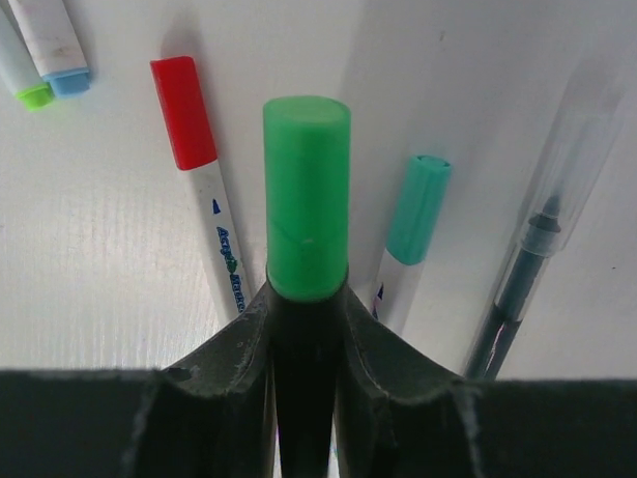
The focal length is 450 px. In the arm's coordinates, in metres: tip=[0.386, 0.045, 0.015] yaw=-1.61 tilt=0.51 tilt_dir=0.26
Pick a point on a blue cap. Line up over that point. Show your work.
Blue cap: at (428, 173)
Where the gripper would land: (307, 281)
Error right in the picture ≈ 0.034 m
Error up in the picture ≈ 0.041 m
Picture right, in the arm's axes = (cos(yaw), sin(yaw)) = (cos(-1.61), sin(-1.61)) = (-0.039, -0.999)
Picture up, in the arm's axes = (-sin(yaw), cos(yaw)) = (0.999, -0.039)
Move = error right * picture right + error up * picture up = 0.034 * (-0.039, -0.999) + 0.041 * (0.999, -0.039) = (0.040, -0.036) m
Goal = tip + move = (0.386, 0.045) + (0.040, -0.036) = (0.426, 0.009) m
Length of the move = sqrt(0.040^2 + (-0.036)^2) = 0.054 m
Lined up before moving (within 0.02 m)? 0.054 >= 0.02, so no
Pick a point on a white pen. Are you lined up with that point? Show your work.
White pen: at (44, 49)
Where the gripper would land: (307, 281)
Error right in the picture ≈ -0.074 m
Error up in the picture ≈ 0.073 m
Picture right, in the arm's axes = (cos(yaw), sin(yaw)) = (cos(-1.61), sin(-1.61)) = (-0.039, -0.999)
Picture up, in the arm's axes = (-sin(yaw), cos(yaw)) = (0.999, -0.039)
Move = error right * picture right + error up * picture up = -0.074 * (-0.039, -0.999) + 0.073 * (0.999, -0.039) = (0.076, 0.071) m
Goal = tip + move = (0.386, 0.045) + (0.076, 0.071) = (0.462, 0.116) m
Length of the move = sqrt(0.076^2 + 0.071^2) = 0.104 m
Lined up (within 0.02 m)? 0.104 >= 0.02, so no
